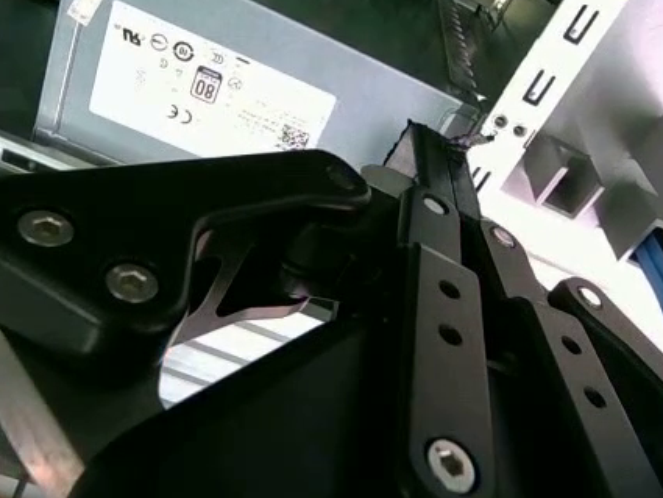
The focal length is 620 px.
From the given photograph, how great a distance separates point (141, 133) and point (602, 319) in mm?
171

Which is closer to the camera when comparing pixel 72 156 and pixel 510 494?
pixel 510 494

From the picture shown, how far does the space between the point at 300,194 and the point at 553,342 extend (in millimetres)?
47

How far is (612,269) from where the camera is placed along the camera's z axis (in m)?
0.43

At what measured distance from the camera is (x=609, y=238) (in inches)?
15.17

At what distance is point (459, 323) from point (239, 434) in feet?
0.11

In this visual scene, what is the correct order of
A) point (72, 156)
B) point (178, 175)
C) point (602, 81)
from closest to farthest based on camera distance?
point (178, 175), point (72, 156), point (602, 81)

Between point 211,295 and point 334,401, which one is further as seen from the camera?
point 211,295

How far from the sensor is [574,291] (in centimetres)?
11.3

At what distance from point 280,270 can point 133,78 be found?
0.13 metres

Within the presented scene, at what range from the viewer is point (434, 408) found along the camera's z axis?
0.229 feet

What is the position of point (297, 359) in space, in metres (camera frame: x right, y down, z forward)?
(-0.004, 0.014, 0.081)

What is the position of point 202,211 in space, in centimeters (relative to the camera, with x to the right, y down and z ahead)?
(-1.9, -0.6, 9.1)

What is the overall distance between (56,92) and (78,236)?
0.16m

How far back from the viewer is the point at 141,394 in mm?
76

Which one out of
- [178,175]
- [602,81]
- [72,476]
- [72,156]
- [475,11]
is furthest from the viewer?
[602,81]

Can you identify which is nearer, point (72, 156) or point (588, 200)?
point (72, 156)

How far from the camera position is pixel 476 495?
62mm

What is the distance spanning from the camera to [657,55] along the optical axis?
33.0cm

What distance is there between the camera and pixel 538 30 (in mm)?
176

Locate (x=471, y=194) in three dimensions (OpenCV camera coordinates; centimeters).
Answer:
(3.1, -1.2, 13.5)

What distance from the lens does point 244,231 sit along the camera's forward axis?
98 mm

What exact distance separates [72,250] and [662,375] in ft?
0.29
